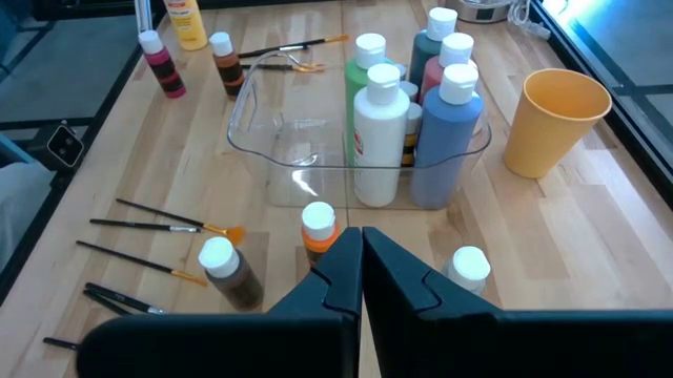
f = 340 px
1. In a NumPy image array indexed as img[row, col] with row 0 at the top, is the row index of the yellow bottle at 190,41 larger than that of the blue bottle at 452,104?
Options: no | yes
no
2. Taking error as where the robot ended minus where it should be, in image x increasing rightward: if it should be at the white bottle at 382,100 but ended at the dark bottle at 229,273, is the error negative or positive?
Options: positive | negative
negative
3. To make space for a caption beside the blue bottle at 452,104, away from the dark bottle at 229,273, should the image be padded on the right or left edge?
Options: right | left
right
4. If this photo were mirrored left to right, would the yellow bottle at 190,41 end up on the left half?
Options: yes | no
no
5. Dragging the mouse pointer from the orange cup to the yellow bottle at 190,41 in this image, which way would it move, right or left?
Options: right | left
left
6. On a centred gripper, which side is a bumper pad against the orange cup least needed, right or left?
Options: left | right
left
